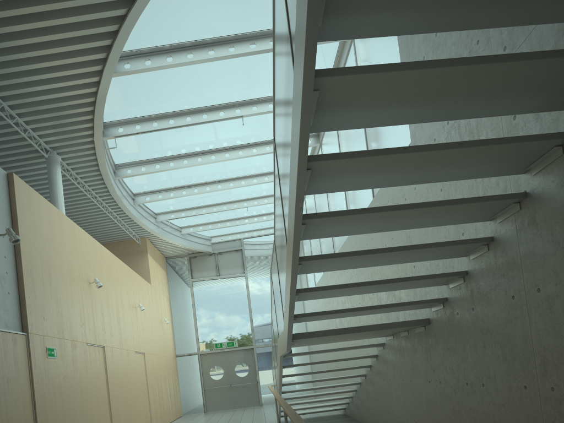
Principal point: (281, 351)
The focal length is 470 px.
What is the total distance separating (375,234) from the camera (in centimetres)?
671

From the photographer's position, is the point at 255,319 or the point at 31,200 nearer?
the point at 31,200

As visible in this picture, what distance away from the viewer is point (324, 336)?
4981mm

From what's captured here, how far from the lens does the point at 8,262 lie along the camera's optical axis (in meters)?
5.73

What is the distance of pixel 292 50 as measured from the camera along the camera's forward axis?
2294 millimetres

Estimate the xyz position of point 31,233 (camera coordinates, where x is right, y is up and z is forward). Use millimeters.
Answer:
(-3365, 1590, 6290)

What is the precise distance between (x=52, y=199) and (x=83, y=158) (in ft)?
3.58

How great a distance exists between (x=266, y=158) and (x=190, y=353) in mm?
7794

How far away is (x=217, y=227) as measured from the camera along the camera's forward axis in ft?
49.7

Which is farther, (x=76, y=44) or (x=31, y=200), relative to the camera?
(x=31, y=200)

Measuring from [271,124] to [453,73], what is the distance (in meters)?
8.00

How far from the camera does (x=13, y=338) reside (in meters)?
5.55

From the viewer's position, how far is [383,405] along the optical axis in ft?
24.2

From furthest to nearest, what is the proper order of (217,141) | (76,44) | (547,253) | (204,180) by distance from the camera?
(204,180) → (217,141) → (76,44) → (547,253)

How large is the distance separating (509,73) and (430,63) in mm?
419

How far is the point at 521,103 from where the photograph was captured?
2477mm

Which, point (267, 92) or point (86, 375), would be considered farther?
point (267, 92)

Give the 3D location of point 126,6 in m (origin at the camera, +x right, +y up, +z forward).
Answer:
(-1.70, 3.77, 5.12)

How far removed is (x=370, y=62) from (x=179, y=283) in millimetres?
11722

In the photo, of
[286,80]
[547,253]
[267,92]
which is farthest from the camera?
[267,92]

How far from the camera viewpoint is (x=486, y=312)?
12.5 feet

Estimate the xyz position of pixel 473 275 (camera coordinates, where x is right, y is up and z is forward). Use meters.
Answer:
(1.61, 0.64, 3.94)

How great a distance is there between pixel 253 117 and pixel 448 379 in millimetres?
6743
